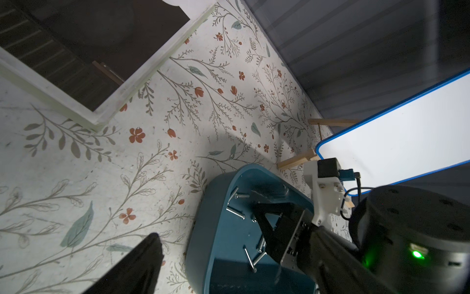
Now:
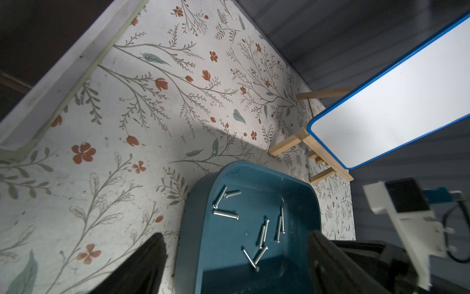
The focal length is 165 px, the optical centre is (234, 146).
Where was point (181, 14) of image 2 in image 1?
[221, 39]
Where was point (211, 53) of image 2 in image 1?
[240, 72]
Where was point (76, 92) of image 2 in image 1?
[139, 89]
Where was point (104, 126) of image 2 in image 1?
[154, 117]
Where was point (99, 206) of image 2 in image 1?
[140, 179]
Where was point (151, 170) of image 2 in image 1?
[181, 159]
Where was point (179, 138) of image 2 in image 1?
[205, 138]
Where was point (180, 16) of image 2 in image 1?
[220, 40]
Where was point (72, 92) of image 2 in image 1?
[137, 88]
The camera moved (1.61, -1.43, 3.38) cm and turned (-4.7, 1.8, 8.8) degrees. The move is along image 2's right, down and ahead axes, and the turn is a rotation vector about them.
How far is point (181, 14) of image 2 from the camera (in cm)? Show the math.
Same point in image 1: (221, 39)
Lens distortion: small, but non-square pixels can throw off triangulation
Depth ≈ 23.1 cm
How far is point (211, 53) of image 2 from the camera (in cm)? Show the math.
Same point in image 1: (240, 72)
Lens distortion: small, but non-square pixels can throw off triangulation
Depth ≈ 25.9 cm
